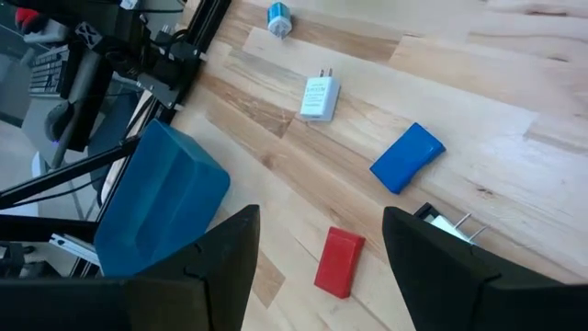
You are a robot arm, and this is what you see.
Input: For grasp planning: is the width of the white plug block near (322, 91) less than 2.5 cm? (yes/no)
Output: No
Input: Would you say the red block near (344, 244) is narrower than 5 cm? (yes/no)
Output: Yes
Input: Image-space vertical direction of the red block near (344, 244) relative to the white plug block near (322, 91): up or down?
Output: down
